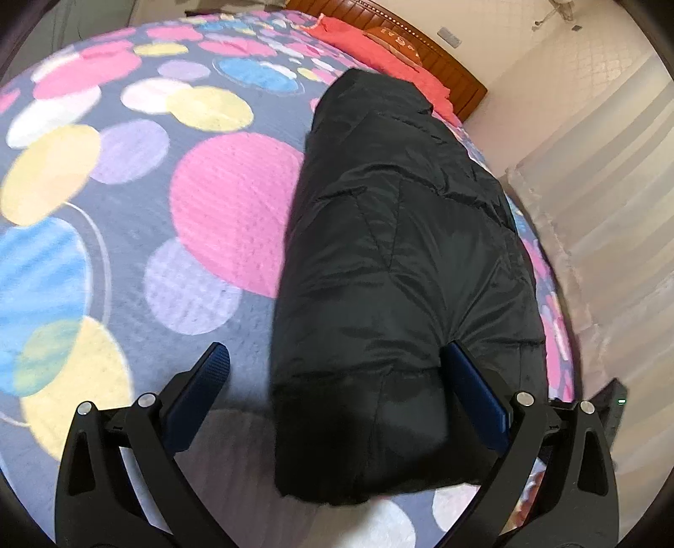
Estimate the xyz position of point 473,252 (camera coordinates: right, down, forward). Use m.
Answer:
(0.076, -0.012, 0.131)

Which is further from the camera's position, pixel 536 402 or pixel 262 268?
pixel 262 268

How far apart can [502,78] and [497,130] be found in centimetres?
58.0

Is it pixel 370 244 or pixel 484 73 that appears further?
pixel 484 73

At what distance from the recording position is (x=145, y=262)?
0.12 m

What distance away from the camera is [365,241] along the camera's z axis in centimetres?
11.3

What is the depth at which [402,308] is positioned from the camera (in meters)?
0.10

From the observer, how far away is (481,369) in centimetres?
8.2

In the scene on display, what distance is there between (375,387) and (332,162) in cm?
12.4

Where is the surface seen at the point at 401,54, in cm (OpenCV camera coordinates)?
(32.7, -111.8, 94.3)

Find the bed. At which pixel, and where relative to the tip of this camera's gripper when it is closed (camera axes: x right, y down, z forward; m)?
(127,261), offset (-0.121, -0.041, -0.018)

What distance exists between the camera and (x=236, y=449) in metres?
0.10

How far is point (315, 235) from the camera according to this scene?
123mm

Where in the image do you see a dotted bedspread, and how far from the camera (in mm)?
(228, 211), 167 mm

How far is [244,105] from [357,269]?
262mm

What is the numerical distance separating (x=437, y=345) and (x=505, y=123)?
1606mm

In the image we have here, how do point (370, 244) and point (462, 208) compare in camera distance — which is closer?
point (370, 244)

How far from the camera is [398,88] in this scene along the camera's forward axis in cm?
20.6

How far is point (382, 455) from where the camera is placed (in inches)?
2.97

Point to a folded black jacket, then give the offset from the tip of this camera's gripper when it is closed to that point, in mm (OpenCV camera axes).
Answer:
(396, 274), offset (25, -34, -24)

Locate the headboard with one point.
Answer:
(426, 55)
